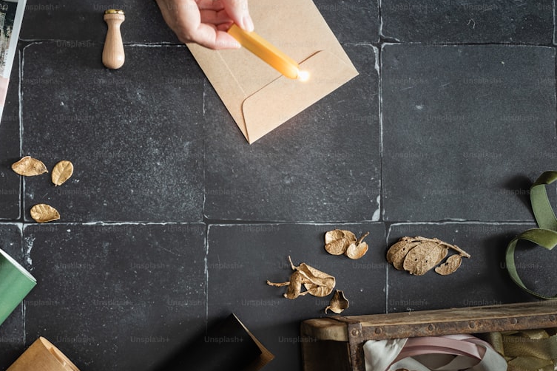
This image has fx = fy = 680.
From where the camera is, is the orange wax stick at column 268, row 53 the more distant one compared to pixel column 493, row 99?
Nope
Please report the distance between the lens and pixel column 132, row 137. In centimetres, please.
61.5 cm
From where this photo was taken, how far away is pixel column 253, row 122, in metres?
0.615 m
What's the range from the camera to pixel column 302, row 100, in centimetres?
62.0 cm
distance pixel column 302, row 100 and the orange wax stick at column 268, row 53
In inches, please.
3.3 in
